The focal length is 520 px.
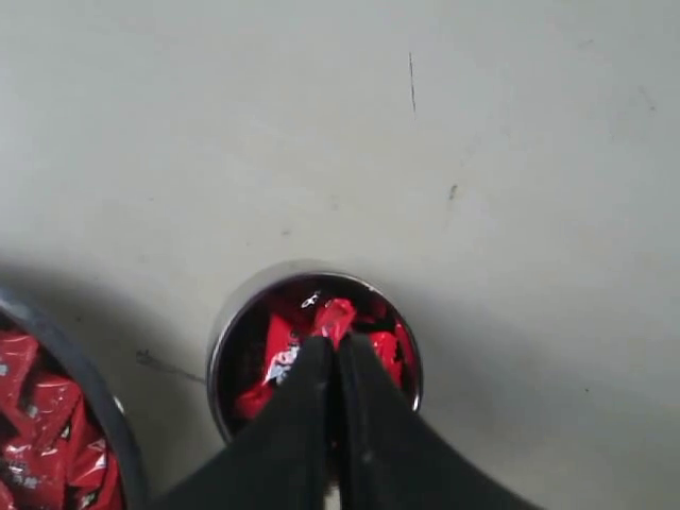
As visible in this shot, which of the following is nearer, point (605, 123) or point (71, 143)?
point (71, 143)

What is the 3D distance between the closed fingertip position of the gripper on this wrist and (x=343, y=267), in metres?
0.123

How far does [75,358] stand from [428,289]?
15.0 cm

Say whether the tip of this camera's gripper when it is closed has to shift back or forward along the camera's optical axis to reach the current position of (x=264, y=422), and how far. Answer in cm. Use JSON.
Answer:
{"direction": "back", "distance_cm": 4.0}

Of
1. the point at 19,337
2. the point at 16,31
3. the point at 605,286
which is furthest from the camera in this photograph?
the point at 605,286

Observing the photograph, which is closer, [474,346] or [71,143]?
[71,143]

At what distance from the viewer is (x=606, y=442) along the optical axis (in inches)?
10.18

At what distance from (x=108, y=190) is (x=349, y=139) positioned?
109mm

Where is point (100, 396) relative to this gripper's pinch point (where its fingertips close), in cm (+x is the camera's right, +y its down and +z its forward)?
(-8.3, 2.6, 6.6)

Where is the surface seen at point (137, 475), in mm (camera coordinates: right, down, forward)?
(-71, 86, 186)

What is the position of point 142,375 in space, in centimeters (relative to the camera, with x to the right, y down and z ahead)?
(-8.3, 6.1, 22.5)

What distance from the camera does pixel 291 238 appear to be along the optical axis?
239 millimetres

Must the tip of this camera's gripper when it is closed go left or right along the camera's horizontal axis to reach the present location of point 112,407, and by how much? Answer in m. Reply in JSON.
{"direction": "left", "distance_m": 0.079}

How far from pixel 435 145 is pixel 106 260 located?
0.519ft

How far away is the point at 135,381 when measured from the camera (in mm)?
224

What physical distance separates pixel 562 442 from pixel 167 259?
0.205 metres

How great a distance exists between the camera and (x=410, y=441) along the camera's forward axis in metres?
0.075

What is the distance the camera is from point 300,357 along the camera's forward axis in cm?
10.2

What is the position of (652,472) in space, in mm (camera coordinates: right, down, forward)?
(156, 119, 262)

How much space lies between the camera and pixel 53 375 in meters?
0.201

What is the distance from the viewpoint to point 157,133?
0.762 feet

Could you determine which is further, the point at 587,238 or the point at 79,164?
the point at 587,238

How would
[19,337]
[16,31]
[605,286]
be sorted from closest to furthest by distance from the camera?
[19,337] → [16,31] → [605,286]

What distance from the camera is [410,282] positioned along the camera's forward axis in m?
0.247

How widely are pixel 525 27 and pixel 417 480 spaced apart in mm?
255

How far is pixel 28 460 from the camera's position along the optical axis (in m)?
0.200

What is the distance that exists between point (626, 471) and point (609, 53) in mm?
210
